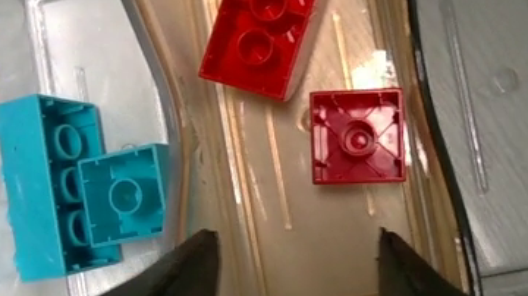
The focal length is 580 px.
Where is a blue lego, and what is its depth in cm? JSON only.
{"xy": [123, 183], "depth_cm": 20.1}
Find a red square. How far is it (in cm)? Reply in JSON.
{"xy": [358, 125], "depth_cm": 19.9}
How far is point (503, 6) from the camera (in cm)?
21.4
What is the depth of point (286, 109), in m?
0.222
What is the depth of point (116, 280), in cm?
22.8
